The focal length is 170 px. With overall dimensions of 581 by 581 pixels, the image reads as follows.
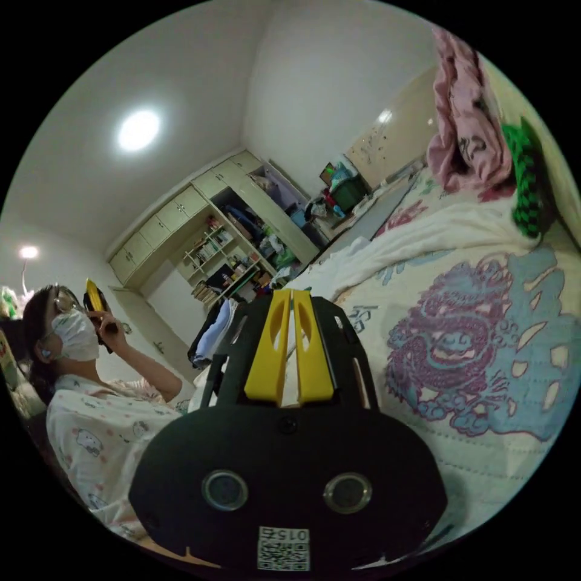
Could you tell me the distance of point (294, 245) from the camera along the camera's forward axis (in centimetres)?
448.7

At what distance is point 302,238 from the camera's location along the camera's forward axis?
14.934 feet

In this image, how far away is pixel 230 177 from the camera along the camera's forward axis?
156.58 inches

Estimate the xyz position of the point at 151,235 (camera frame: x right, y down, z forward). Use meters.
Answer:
(-3.655, -1.623, 3.554)

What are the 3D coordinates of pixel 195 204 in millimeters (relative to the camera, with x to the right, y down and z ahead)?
(-2517, -2477, 3862)

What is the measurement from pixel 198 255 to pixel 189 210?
1299 millimetres

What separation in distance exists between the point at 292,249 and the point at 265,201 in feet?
4.965

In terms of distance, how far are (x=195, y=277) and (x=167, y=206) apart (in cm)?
220.2

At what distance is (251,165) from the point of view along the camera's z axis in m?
4.118

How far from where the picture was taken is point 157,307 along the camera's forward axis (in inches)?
166.87

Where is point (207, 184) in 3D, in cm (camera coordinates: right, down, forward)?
(-218.7, -302.1, 380.6)

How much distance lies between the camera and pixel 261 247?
14.506 feet

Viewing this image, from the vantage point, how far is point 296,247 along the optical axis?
4.500 m

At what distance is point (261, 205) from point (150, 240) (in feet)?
10.465

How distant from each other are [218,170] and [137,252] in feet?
10.412

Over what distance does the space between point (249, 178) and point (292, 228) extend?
1.954m

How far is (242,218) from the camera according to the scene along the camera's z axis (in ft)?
14.056

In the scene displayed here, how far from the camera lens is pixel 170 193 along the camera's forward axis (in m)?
3.501
